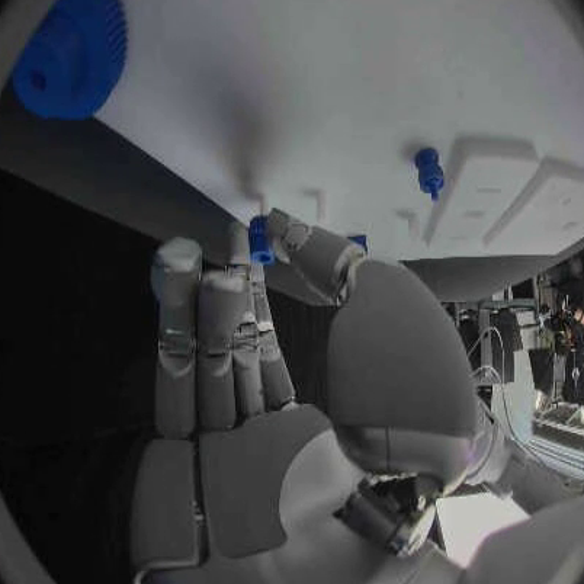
Query: Could you estimate how far the point at (231, 170) is from the camera? Reply in plain English.
Result: The point at (231, 170) has a depth from the camera of 10.9cm.
Query: Could you estimate how far the point at (334, 114) is from the camera? Reply in plain English.
Result: The point at (334, 114) has a depth from the camera of 7.2cm.
Query: Could you estimate how far the point at (336, 218) is from the camera? Reply in plain English.
Result: The point at (336, 218) has a depth from the camera of 15.6cm.
Query: Could you estimate how far the point at (180, 215) is from the camera? Reply in plain English.
Result: The point at (180, 215) has a depth from the camera of 16.6cm.
Query: Could you estimate how far the point at (199, 230) is from the camera? Reply in plain English.
Result: The point at (199, 230) has a depth from the camera of 19.7cm.
Query: Could you estimate how far the point at (250, 106) is from the camera? Reply in plain English.
Result: The point at (250, 106) has a depth from the camera of 7.0cm.
Query: How far do you reckon the point at (336, 218) is from the point at (334, 114)? Reply in plain English.
Result: The estimated distance from the point at (334, 114) to the point at (336, 218) is 8.8cm.
